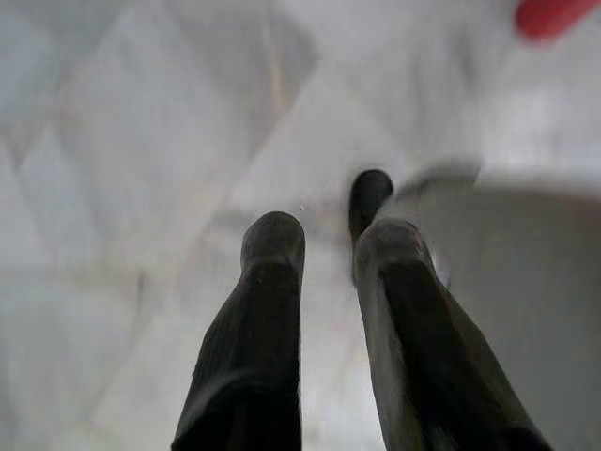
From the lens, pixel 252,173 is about 0.633 meters away.
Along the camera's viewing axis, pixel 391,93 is 0.617 meters out.
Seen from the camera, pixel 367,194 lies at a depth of 0.611 meters.
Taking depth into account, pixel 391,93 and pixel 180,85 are 0.347 meters apart.
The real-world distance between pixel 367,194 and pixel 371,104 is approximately 0.146 meters.
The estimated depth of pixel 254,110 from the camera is 0.628 meters.
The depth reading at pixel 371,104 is 0.619 meters.
